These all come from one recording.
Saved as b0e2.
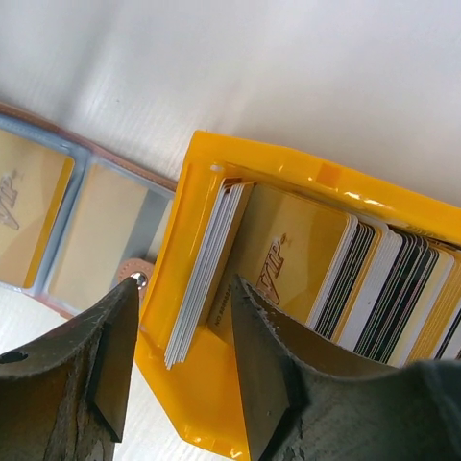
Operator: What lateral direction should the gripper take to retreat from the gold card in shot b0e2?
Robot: Right.
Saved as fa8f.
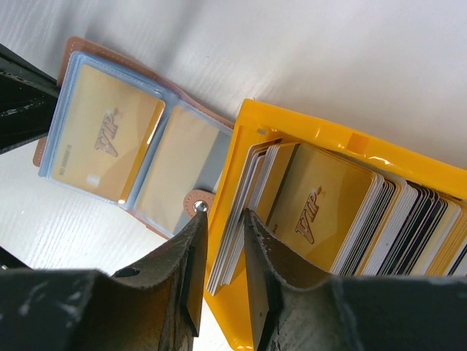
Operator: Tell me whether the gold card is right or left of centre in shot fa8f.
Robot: Left.
